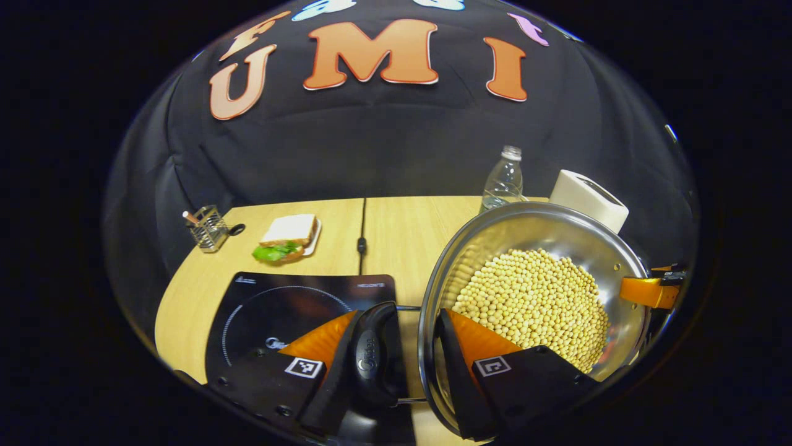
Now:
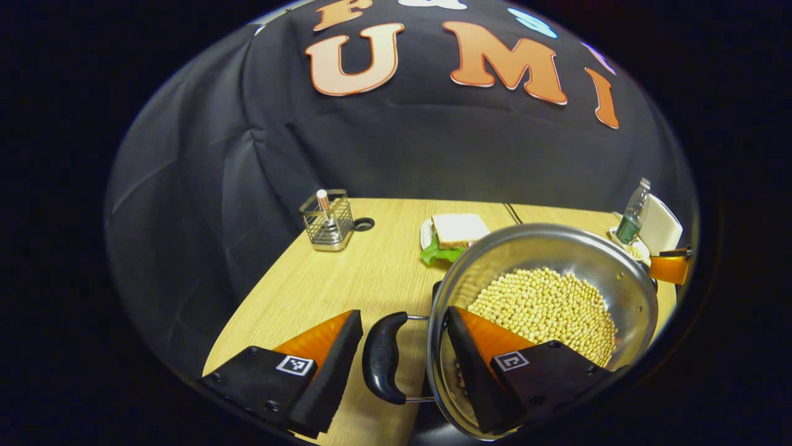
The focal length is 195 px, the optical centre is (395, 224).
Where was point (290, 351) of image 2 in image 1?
on the gripper
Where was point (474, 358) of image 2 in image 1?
on the gripper
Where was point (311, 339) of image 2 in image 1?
on the gripper
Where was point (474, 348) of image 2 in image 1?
on the gripper
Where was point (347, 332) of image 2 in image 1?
on the gripper
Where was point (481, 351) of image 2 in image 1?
on the gripper
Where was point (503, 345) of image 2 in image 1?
on the gripper
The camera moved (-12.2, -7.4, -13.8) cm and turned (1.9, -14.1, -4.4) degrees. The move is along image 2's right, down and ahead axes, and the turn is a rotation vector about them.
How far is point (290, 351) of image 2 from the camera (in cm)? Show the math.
Match in image 1: it moves with the camera, so can't triangulate
Depth ≈ 6.9 cm
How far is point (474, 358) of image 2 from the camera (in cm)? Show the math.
Match in image 1: it moves with the camera, so can't triangulate
Depth ≈ 6.5 cm
